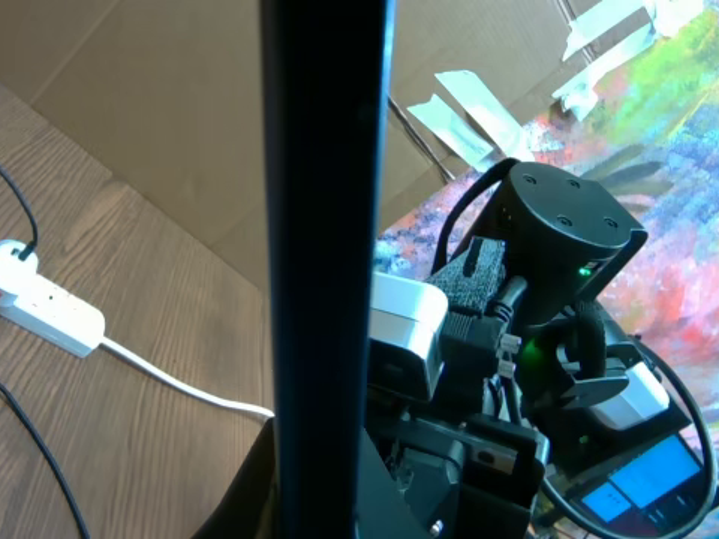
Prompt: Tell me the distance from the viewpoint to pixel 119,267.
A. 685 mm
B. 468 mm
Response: A. 685 mm

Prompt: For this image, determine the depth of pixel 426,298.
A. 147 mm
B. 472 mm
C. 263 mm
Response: A. 147 mm

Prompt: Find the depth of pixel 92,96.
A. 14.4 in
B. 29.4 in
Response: B. 29.4 in

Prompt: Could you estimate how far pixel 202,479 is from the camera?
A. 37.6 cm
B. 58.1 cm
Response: B. 58.1 cm

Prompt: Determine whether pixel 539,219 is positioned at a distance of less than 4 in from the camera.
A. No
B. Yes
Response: A. No

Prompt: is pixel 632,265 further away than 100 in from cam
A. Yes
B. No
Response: B. No

